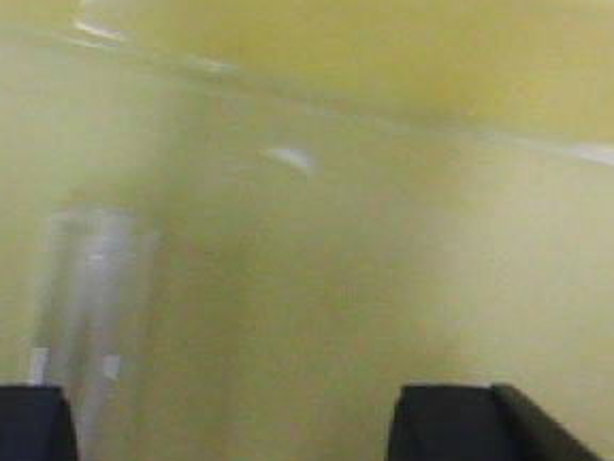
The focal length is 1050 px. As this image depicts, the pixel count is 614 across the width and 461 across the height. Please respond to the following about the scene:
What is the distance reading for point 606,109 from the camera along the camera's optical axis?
0.16 metres

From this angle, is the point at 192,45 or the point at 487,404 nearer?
the point at 487,404

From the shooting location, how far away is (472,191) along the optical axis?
16.4 centimetres

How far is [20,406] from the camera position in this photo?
10.1cm

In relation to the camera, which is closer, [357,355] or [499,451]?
[499,451]

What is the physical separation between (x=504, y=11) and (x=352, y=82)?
2.9 cm

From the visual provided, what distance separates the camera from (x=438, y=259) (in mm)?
162

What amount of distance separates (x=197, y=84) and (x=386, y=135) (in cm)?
3.2

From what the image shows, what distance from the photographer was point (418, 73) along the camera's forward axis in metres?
0.16

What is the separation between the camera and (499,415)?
0.10m

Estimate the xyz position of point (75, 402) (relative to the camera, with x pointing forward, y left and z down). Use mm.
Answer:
(156, 35, 26)

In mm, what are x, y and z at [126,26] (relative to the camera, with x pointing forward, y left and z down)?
(168, 29, -33)

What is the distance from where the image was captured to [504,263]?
0.16 m

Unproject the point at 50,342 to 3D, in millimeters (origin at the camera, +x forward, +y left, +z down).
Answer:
(163, 40, 18)

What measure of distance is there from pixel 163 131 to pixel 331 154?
0.091 ft

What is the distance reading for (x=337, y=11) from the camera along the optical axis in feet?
0.50

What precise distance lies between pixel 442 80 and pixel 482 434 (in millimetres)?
71

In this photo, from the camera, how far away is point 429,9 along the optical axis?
0.15 m

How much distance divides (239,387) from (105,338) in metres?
0.02
